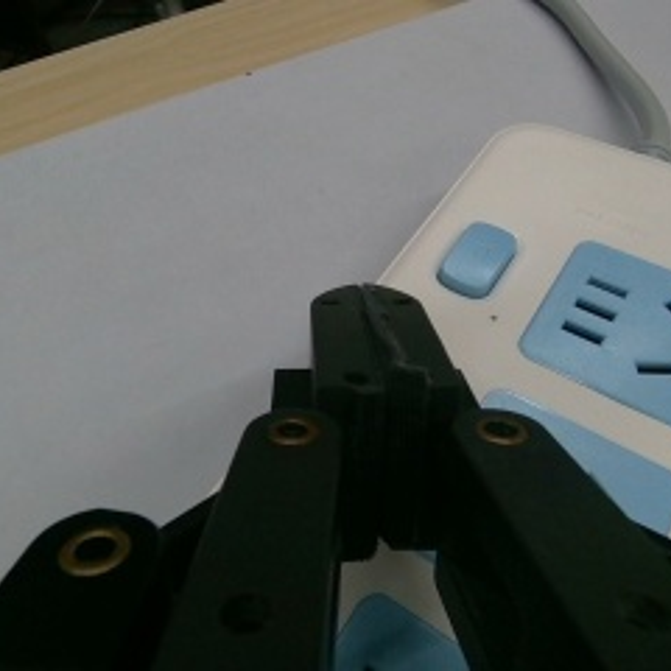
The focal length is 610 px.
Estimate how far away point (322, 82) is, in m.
0.22
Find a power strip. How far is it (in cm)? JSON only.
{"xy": [596, 267], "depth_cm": 12.3}
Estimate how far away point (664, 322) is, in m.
0.11
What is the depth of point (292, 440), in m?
0.07
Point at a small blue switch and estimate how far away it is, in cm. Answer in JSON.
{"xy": [482, 255], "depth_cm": 12.5}
